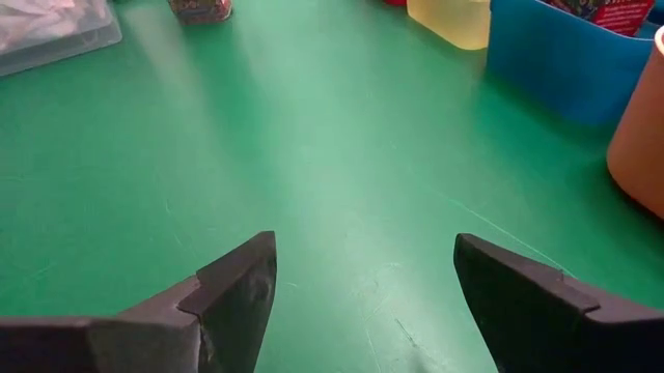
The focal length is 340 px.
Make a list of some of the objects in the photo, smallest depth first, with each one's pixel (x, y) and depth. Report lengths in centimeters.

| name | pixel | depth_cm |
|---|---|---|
| terracotta pot | [635, 158] | 17.7 |
| blue plastic bin | [581, 70] | 21.4 |
| clear plastic container | [99, 27] | 37.2 |

